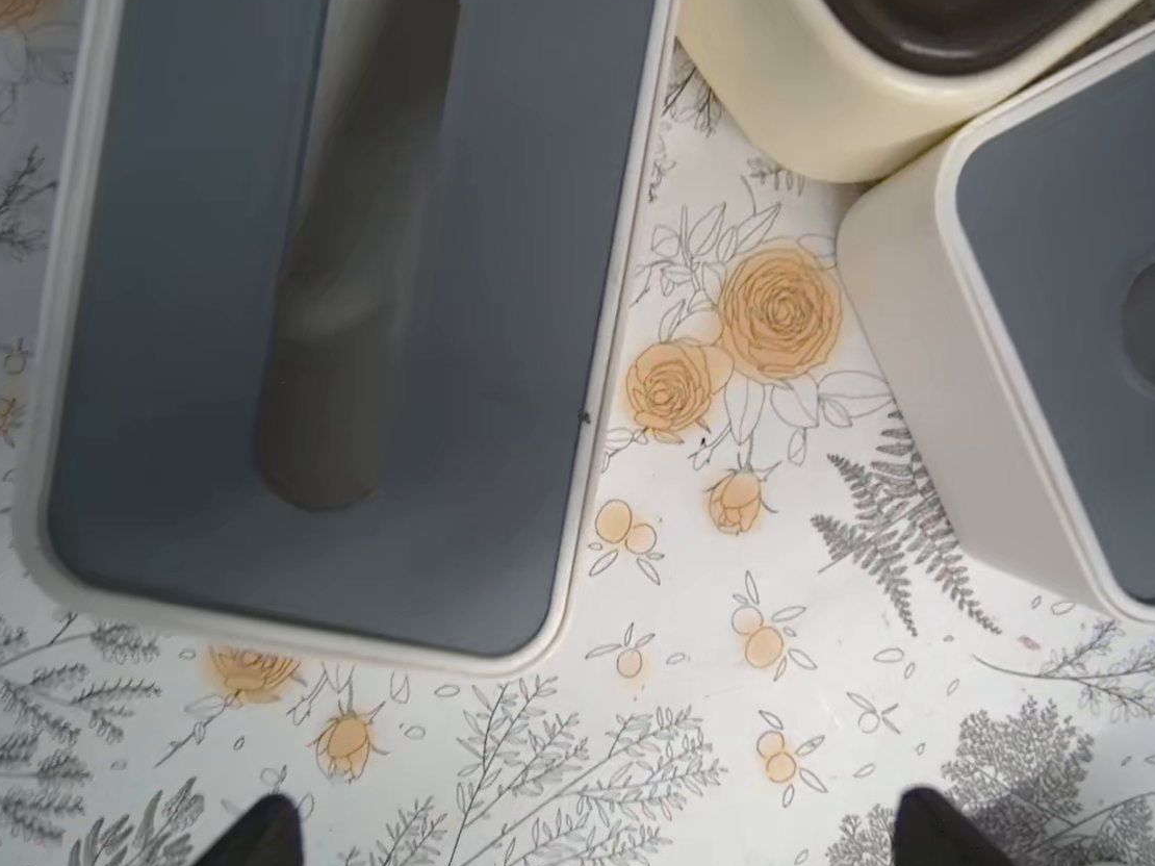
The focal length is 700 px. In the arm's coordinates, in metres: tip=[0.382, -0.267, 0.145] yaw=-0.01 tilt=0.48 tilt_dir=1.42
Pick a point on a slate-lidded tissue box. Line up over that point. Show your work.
Slate-lidded tissue box: at (380, 18)
Spot straight below the gripper: (559, 597)
Gap right in the image ≈ -0.041 m
Gap up in the image ≈ 0.135 m
Image right, in the arm's axes = (cos(yaw), sin(yaw)) = (cos(-0.01), sin(-0.01)) = (1.000, -0.010)
Image up, in the arm's axes = (-sin(yaw), cos(yaw)) = (0.010, 1.000)
Move = gap right · image right + gap up · image up = -0.041 · (1.000, -0.010) + 0.135 · (0.010, 1.000) = (-0.040, 0.135) m
Goal = tip + move = (0.382, -0.267) + (-0.040, 0.135) = (0.342, -0.132) m
Distance to move = √((-0.040)² + 0.135²) = 0.141 m
Already lined up (within 0.02 m)? 0.141 ≥ 0.02, so no
